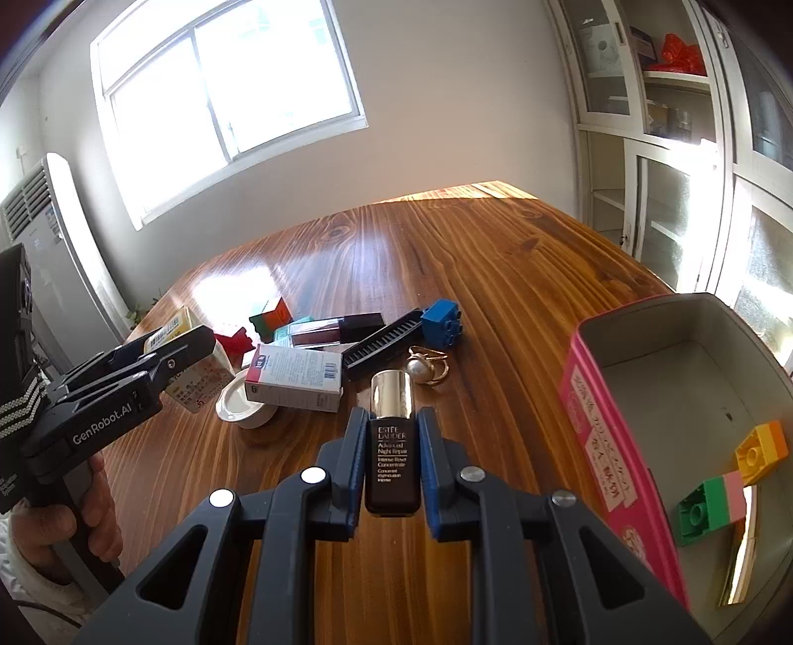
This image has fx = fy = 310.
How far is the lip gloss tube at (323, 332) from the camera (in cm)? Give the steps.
Real span ≈ 8.9 cm
Edges: (290, 338), (384, 324)
Span in the image = sqrt((384 - 290)^2 + (338 - 324)^2) = 95 px
Depth = focal length * real span / span in the image = 310 * 8.9 / 95 = 29.0 cm
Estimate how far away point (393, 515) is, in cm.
9.5
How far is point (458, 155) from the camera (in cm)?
111.3
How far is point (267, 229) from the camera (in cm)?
127.6
